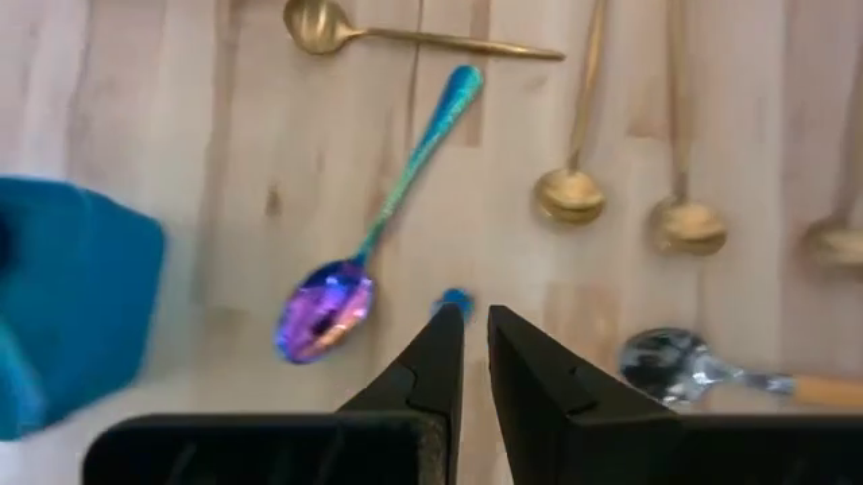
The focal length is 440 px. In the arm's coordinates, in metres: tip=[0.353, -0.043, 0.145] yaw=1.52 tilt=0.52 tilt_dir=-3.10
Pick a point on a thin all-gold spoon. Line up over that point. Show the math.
Thin all-gold spoon: pixel (688, 224)
Where the gripper would land: (467, 320)
Error right in the picture ≈ 0.124 m
Error up in the picture ≈ 0.052 m
Picture right, in the arm's axes = (cos(yaw), sin(yaw)) = (cos(1.52), sin(1.52)) = (0.051, 0.999)
Picture up, in the arm's axes = (-sin(yaw), cos(yaw)) = (-0.999, 0.051)
Move = error right × picture right + error up × picture up = 0.124 × (0.051, 0.999) + 0.052 × (-0.999, 0.051) = (-0.046, 0.127) m
Target = tip + move = (0.353, -0.043) + (-0.046, 0.127) = (0.307, 0.084) m
Distance to move = √((-0.046)² + 0.127²) = 0.135 m
Lined up before moving (within 0.02 m)? 0.135 ≥ 0.02, so no
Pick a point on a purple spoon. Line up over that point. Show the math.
Purple spoon: pixel (328, 305)
Where the gripper would land: (467, 320)
Error right in the picture ≈ -0.076 m
Error up in the picture ≈ 0.008 m
Picture right, in the arm's axes = (cos(yaw), sin(yaw)) = (cos(1.52), sin(1.52)) = (0.051, 0.999)
Picture up, in the arm's axes = (-sin(yaw), cos(yaw)) = (-0.999, 0.051)
Move = error right × picture right + error up × picture up = -0.076 × (0.051, 0.999) + 0.008 × (-0.999, 0.051) = (-0.012, -0.076) m
Target = tip + move = (0.353, -0.043) + (-0.012, -0.076) = (0.341, -0.119) m
Distance to move = √((-0.012)² + (-0.076)²) = 0.077 m
Lined up before moving (within 0.02 m)? 0.077 ≥ 0.02, so no
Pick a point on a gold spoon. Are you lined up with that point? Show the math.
Gold spoon: pixel (321, 31)
Where the gripper would land: (467, 320)
Error right in the picture ≈ -0.090 m
Error up in the picture ≈ 0.180 m
Picture right, in the arm's axes = (cos(yaw), sin(yaw)) = (cos(1.52), sin(1.52)) = (0.051, 0.999)
Picture up, in the arm's axes = (-sin(yaw), cos(yaw)) = (-0.999, 0.051)
Move = error right × picture right + error up × picture up = -0.090 × (0.051, 0.999) + 0.180 × (-0.999, 0.051) = (-0.184, -0.081) m
Target = tip + move = (0.353, -0.043) + (-0.184, -0.081) = (0.169, -0.124) m
Distance to move = √((-0.184)² + (-0.081)²) = 0.201 m
Lined up (within 0.02 m)? 0.201 ≥ 0.02, so no
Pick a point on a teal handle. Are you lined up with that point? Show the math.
Teal handle: pixel (463, 88)
Where the gripper would land: (467, 320)
Error right in the picture ≈ -0.001 m
Error up in the picture ≈ 0.142 m
Picture right, in the arm's axes = (cos(yaw), sin(yaw)) = (cos(1.52), sin(1.52)) = (0.051, 0.999)
Picture up, in the arm's axes = (-sin(yaw), cos(yaw)) = (-0.999, 0.051)
Move = error right × picture right + error up × picture up = -0.001 × (0.051, 0.999) + 0.142 × (-0.999, 0.051) = (-0.142, 0.006) m
Target = tip + move = (0.353, -0.043) + (-0.142, 0.006) = (0.211, -0.037) m
Distance to move = √((-0.142)² + 0.006²) = 0.142 m
Lined up (within 0.02 m)? 0.142 ≥ 0.02, so no
